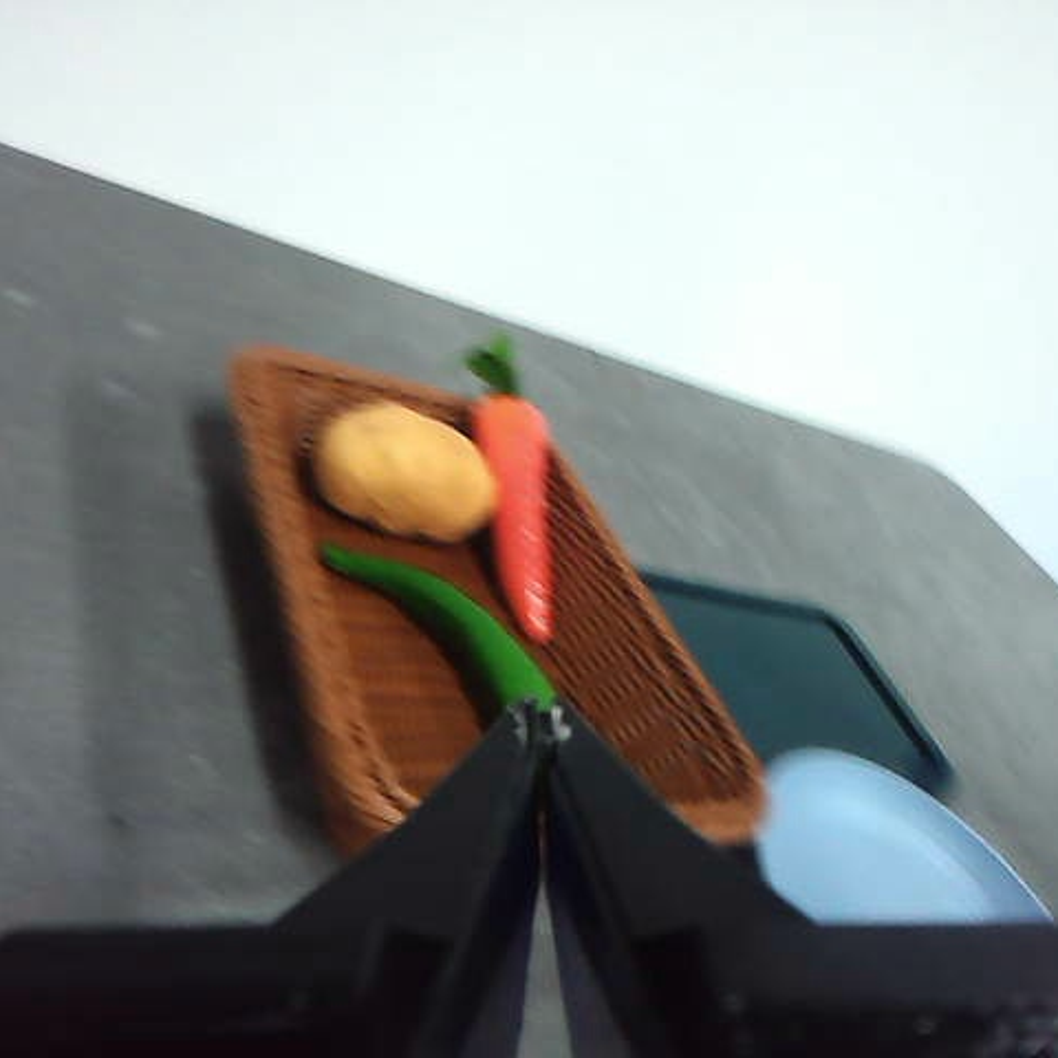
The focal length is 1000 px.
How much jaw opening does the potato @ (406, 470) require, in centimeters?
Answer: 6.1 cm
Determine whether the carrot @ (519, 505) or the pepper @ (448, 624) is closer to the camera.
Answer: The pepper
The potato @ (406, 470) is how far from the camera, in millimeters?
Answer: 477 mm
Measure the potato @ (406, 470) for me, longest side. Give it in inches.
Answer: 3.8 in
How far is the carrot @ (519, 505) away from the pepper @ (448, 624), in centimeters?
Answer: 9.2 cm
